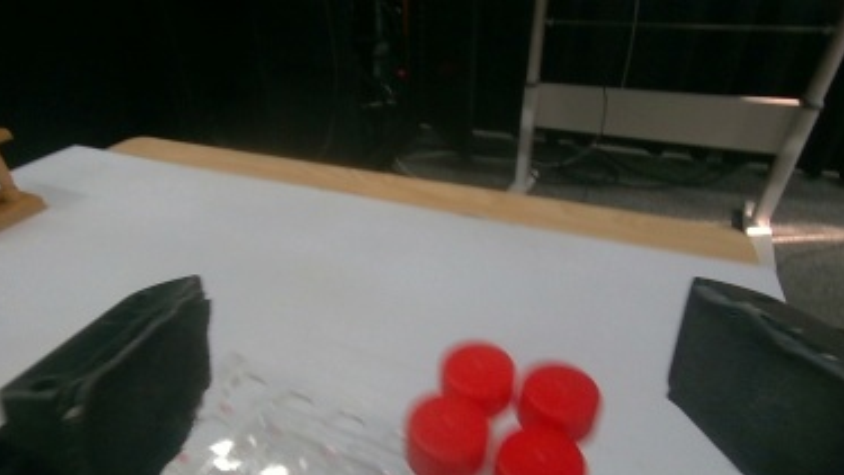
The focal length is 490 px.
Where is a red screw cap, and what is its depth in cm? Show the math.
Position in the image: (478, 363)
Edge pixels: (444, 356), (512, 391)
Size in pixels = sqrt((512 - 444)^2 + (391 - 356)^2) = 76 px
True size ≈ 2.0 cm
Depth = focal length * true size / size in pixels = 490 * 2.0 / 76 = 12.9 cm
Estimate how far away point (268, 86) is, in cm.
158.0
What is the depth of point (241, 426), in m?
0.190
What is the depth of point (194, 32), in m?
1.491
